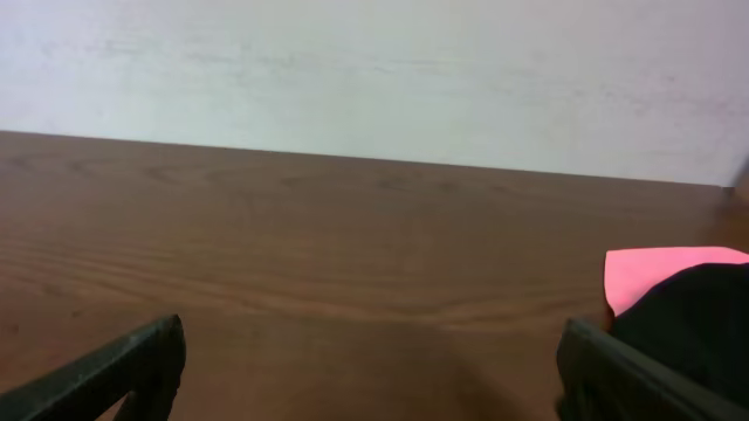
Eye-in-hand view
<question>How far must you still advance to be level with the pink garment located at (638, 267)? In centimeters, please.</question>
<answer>Something like 27.3 cm.</answer>
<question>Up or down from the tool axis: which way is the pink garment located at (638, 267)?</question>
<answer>In the gripper's own frame, the vertical direction toward the pink garment located at (638, 267) is down.</answer>
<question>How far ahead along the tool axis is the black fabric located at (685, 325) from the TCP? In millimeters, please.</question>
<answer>168 mm from the fingertips.</answer>
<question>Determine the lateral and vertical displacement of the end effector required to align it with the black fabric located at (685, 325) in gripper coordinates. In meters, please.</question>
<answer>The in-plane displacement from the gripper axis to the black fabric located at (685, 325) amounts to 0.253 m to the right and 0.141 m down.</answer>
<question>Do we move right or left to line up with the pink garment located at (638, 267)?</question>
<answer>Right, no doubt.</answer>
